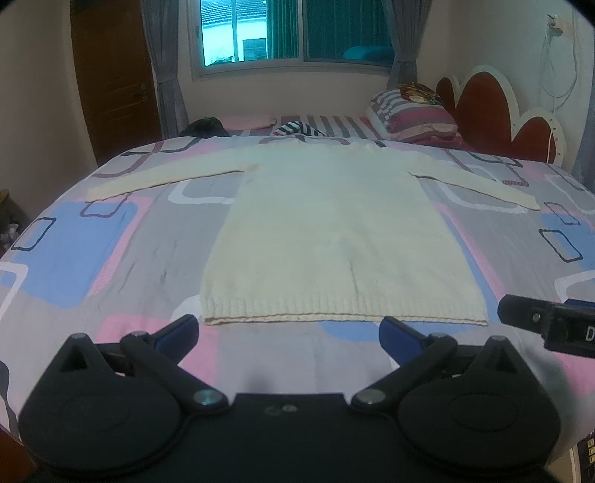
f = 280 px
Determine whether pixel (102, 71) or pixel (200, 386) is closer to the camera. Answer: Pixel (200, 386)
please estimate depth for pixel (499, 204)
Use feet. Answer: 1.6 ft
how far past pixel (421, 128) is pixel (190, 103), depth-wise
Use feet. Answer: 1.8 ft
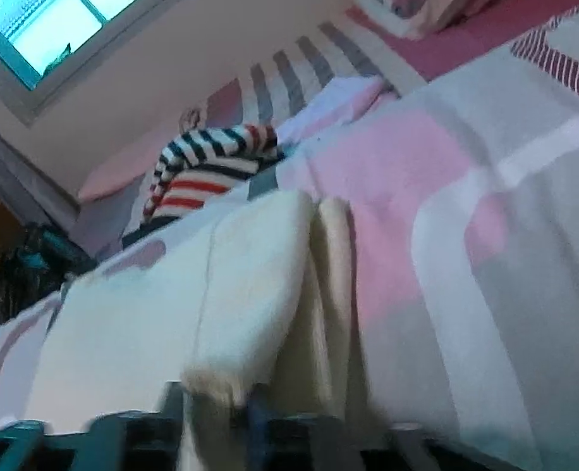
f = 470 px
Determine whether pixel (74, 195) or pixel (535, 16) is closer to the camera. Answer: Pixel (535, 16)
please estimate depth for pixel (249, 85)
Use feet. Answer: 5.3 ft
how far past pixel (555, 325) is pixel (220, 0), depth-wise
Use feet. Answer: 4.9 ft
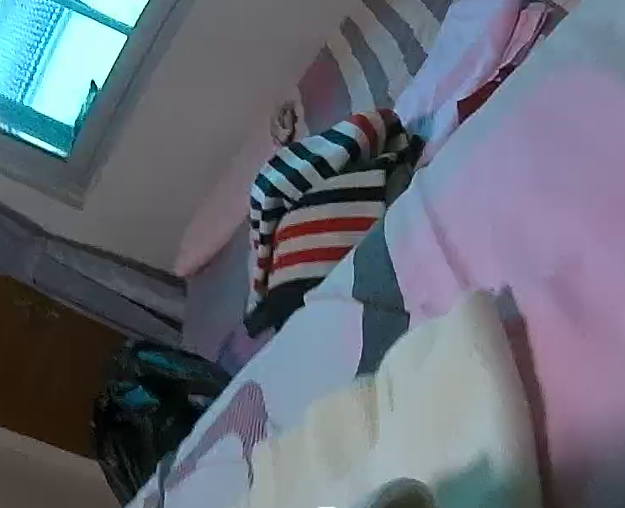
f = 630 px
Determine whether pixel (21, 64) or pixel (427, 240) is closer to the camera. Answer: Pixel (427, 240)
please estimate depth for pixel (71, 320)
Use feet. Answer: 7.2 ft
